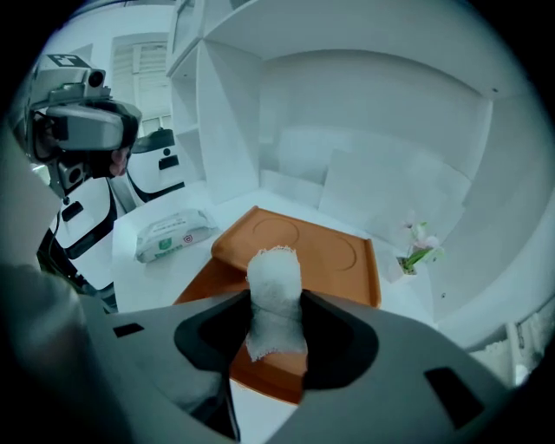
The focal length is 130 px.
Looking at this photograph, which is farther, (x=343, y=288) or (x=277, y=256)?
(x=343, y=288)

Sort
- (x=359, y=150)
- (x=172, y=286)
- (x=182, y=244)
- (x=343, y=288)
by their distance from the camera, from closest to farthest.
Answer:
(x=343, y=288), (x=172, y=286), (x=182, y=244), (x=359, y=150)

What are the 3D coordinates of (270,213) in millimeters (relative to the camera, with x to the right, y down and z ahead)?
(-18, -19, 270)

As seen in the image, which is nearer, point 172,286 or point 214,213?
point 172,286

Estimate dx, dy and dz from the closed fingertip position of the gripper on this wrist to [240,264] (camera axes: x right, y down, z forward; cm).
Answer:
(-4.6, 0.4, 6.5)

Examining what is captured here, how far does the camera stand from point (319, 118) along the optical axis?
13.35 inches

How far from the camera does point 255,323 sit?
0.272 ft

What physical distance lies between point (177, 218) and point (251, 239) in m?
0.235

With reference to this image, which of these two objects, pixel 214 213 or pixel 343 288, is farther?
pixel 214 213

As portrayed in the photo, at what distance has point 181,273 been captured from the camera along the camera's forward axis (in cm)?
22.1

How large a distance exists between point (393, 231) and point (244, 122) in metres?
0.568

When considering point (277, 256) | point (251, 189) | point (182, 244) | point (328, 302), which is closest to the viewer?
point (328, 302)

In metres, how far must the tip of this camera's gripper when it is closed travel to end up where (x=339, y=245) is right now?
0.153

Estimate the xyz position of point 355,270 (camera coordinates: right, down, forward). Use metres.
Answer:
(0.115, 0.071, 0.173)

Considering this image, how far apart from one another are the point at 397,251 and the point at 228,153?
0.583 m

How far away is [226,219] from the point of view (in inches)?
14.13

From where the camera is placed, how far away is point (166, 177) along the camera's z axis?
2.451 feet

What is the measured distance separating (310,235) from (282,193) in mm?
320

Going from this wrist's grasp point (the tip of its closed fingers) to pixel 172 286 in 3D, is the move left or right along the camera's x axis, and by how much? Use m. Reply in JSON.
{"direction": "left", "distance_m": 0.200}

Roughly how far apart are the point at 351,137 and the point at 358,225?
27.3 centimetres

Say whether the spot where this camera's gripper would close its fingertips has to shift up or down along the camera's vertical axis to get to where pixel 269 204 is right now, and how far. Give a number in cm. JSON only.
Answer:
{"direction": "up", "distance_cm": 11.7}

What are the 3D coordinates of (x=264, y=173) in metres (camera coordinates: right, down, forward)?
(-0.062, -0.211, 0.528)

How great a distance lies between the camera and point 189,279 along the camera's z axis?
21.4 centimetres

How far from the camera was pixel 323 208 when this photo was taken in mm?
427

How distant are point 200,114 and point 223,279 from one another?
384mm

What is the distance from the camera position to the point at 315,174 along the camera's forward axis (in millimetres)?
457

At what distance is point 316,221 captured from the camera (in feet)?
1.263
